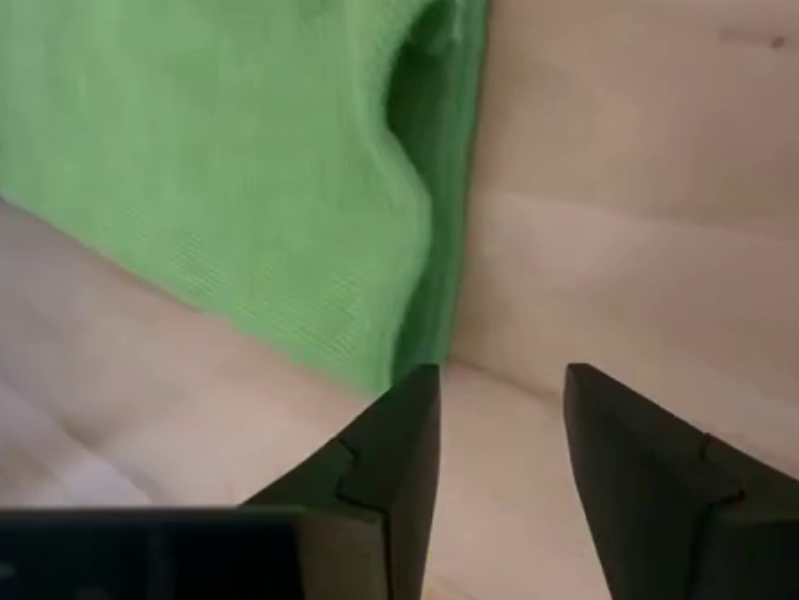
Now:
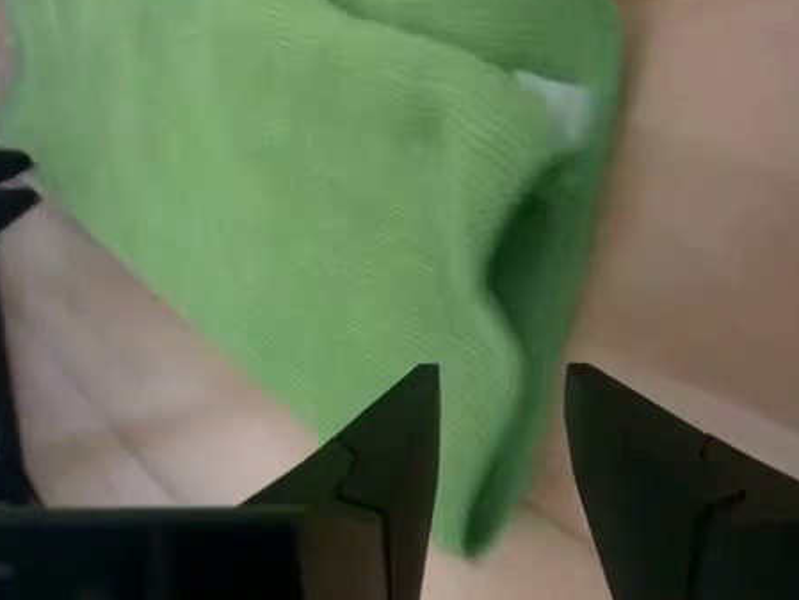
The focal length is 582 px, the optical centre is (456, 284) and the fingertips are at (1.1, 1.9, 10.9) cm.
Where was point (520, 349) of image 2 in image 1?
[426, 193]
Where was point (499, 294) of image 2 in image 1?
[400, 137]
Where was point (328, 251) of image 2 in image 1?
[249, 159]
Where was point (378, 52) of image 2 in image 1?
out of view
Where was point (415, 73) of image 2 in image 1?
out of view
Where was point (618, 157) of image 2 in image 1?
[496, 9]
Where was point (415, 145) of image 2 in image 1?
[316, 16]
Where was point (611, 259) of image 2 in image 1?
[501, 106]
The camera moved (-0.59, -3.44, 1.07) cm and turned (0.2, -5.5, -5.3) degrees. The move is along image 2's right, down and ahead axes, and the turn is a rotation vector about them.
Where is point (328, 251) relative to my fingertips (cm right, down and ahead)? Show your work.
Match in image 1: (249, 159)
Lens distortion: small
Corrected for the turn = (249, 159) rotated by (-0.2, 5.5, 5.3) degrees = (322, 149)
Shift in y = 149 - 251 = -102 px
Pixels from centre = 149 - 284 = -135 px
Depth = (focal length × move down - pixels from centre × move ahead) / shift = (582 × (-3.44) - (-135) × 1.07) / (-102) = (-2002.08 - (-144.45)) / (-102) = -1857.63 / (-102) = 18.2 cm
Right of the camera = (x - centre x) × depth / focal length = (328 - 456) × 18.2 / 582 = -4.0 cm
Down from the camera = (y - centre y) × depth / focal length = (251 - 284) × 18.2 / 582 = -1.0 cm
Offset = (right, down, depth) - fingertips = (-4.0, -1.0, 18.2) - (1.1, 1.9, 10.9) = (-5.1, -2.9, 7.3) cm
Between the fingers? no
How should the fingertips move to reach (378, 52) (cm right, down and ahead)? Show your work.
Match in image 1: out of view, so can't triangulate
Depth ≈ 15.1 cm
Right of the camera = (x - centre x) × depth / focal length = (378 - 456) × 15.1 / 582 = -2.0 cm
Down from the camera = (y - centre y) × depth / focal length = (52 - 284) × 15.1 / 582 = -6.0 cm
Offset = (right, down, depth) - fingertips = (-2.0, -6.0, 15.1) - (1.1, 1.9, 10.9) = (-3.1, -7.9, 4.2) cm
Between the fingers? no
